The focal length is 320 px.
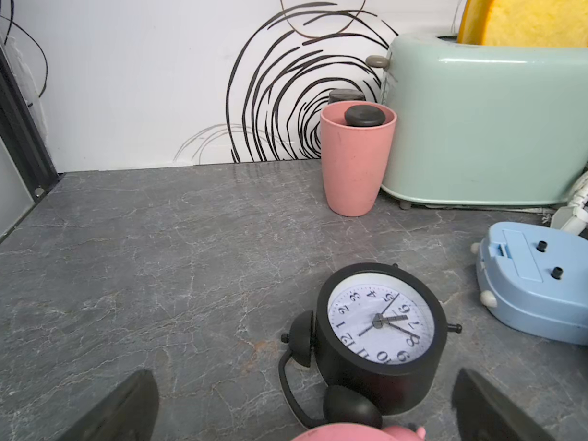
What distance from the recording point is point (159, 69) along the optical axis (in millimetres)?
447

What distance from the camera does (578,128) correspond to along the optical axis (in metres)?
0.303

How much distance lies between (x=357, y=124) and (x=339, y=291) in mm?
155

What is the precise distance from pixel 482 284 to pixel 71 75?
550 millimetres

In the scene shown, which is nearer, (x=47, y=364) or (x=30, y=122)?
(x=47, y=364)

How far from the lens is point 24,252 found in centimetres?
33.3

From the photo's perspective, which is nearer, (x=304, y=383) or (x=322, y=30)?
(x=304, y=383)

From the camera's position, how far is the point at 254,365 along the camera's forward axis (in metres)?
0.237

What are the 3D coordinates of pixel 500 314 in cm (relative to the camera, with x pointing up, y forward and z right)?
(-7.0, 25.4, 16.5)

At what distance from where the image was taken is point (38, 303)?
0.928ft

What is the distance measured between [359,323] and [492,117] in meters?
0.228

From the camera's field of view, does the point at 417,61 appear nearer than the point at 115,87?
Yes

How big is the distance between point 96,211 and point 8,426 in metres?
0.223

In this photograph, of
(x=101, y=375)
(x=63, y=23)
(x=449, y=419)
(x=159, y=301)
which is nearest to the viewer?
(x=449, y=419)

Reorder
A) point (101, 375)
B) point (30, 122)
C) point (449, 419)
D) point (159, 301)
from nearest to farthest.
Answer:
1. point (449, 419)
2. point (101, 375)
3. point (159, 301)
4. point (30, 122)

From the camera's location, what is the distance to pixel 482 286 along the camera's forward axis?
0.891ft

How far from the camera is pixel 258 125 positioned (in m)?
0.496

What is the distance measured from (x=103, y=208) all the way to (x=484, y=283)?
408 millimetres

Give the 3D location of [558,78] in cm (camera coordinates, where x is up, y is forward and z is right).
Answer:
(12.2, 27.7, 24.3)

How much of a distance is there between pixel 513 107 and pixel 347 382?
0.905 feet

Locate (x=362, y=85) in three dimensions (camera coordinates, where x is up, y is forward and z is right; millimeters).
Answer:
(197, 482, 106)

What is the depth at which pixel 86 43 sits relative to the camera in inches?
16.73

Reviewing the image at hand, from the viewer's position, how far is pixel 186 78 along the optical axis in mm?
455
